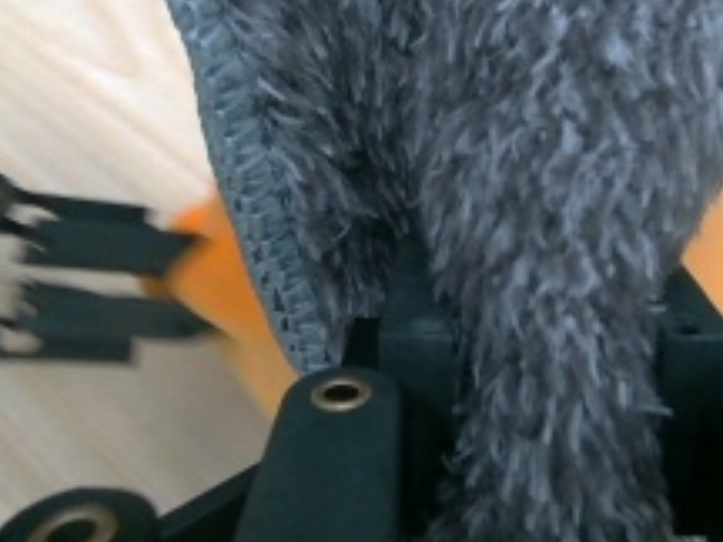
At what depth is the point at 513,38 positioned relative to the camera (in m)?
0.074

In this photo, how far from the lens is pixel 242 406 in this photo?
0.225m

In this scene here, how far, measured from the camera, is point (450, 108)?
8.0 cm

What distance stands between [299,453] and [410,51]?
1.96 inches

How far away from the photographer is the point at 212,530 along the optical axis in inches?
2.77

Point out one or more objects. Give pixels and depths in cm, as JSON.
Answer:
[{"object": "shaggy grey cloth", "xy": [510, 48], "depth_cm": 7.5}]

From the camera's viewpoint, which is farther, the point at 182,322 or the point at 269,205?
the point at 182,322

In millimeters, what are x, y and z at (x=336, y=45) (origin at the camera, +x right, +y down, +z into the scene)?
(-3, -28, 89)

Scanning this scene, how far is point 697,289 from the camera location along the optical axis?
0.262 ft

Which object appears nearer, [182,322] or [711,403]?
[711,403]

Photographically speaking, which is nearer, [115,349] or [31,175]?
[115,349]

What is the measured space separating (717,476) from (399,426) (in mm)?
32

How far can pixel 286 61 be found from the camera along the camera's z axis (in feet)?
0.285

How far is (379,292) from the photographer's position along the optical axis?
0.315ft

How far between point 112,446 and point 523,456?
6.98 inches

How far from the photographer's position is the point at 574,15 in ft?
0.234

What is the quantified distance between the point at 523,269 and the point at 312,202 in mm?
30

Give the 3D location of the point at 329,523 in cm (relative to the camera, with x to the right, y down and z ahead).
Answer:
(-0.2, 1.9, 5.7)
